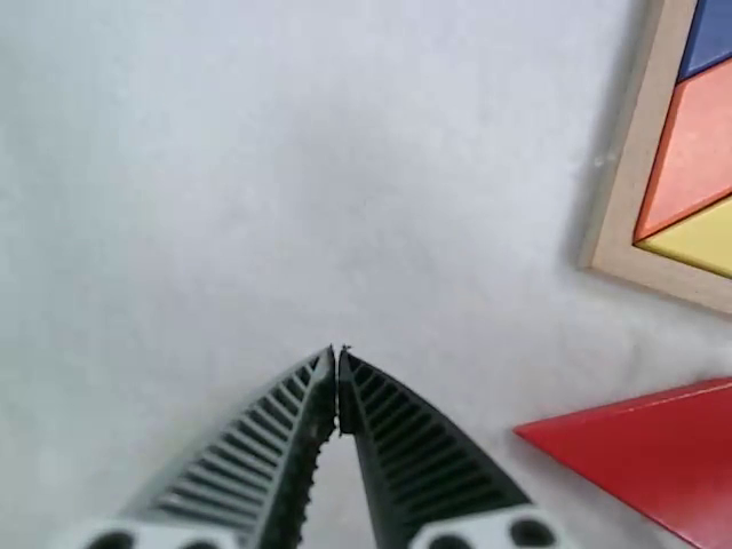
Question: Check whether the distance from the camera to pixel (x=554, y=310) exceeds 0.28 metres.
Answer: No.

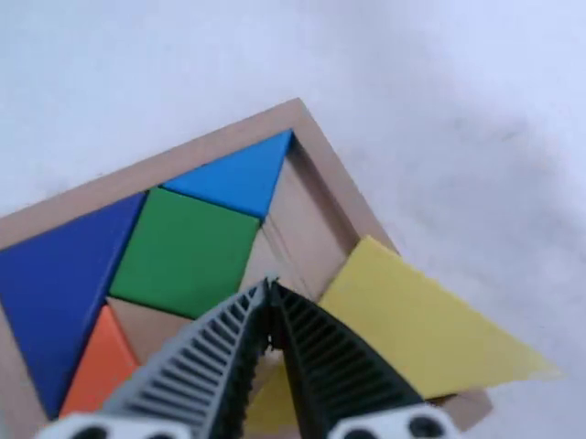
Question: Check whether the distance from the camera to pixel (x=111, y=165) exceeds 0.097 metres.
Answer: Yes.

